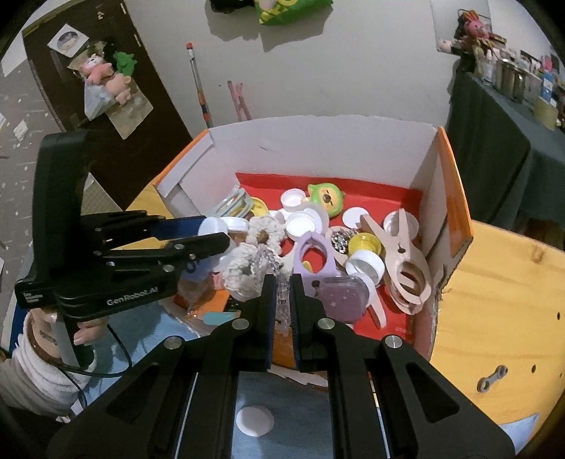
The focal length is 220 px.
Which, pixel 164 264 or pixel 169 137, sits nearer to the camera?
pixel 164 264

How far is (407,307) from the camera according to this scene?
0.14 metres

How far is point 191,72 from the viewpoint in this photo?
1.08 meters

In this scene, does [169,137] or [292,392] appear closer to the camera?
[292,392]

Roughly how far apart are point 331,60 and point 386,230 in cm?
96.8

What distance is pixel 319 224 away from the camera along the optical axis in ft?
0.70

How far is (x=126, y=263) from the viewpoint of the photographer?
113mm

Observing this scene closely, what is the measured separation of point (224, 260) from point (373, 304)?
135 millimetres

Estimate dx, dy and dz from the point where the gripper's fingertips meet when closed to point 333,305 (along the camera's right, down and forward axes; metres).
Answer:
(0.036, 0.020, 0.014)

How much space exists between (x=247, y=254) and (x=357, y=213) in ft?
0.46

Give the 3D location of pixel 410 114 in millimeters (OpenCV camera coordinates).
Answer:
(628, -536, 824)

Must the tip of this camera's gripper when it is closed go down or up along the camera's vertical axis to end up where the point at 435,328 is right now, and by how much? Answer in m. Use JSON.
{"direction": "down", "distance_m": 0.034}

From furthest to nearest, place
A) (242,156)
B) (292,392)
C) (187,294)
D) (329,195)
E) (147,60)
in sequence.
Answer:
1. (147,60)
2. (242,156)
3. (329,195)
4. (187,294)
5. (292,392)

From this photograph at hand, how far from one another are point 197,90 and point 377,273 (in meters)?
1.47

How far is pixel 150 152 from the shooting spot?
4.357ft

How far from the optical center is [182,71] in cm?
109.5

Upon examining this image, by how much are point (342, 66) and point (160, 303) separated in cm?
109.1

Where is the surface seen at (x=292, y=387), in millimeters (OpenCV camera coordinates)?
(10, 139, 149)

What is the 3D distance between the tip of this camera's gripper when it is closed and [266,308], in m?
0.04

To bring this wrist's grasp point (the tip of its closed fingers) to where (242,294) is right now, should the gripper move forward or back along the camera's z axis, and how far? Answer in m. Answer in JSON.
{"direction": "forward", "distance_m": 0.045}

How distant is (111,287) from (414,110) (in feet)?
3.84

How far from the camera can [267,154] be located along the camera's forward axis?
266 millimetres

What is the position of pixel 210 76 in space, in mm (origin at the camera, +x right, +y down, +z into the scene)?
(-434, -928, 1075)

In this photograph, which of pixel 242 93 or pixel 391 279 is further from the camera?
pixel 242 93

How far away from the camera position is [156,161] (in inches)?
54.95

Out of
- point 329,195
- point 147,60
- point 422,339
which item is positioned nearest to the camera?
point 422,339

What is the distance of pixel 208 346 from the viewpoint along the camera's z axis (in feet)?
0.20
